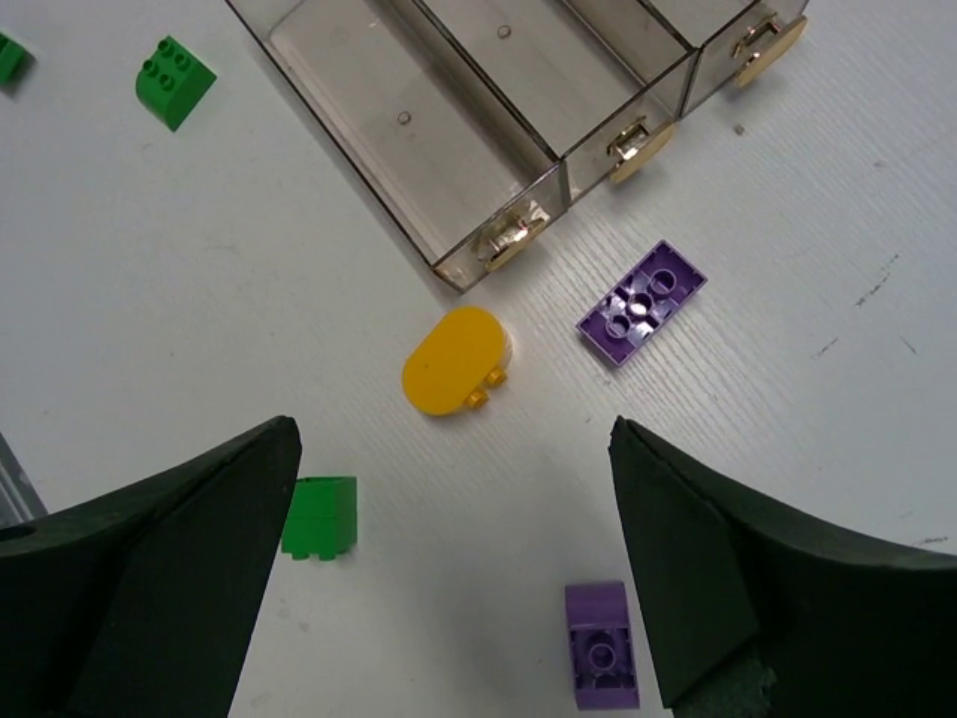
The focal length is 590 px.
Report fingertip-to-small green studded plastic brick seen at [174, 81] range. 35.1 cm
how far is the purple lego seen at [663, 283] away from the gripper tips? 20.1 cm
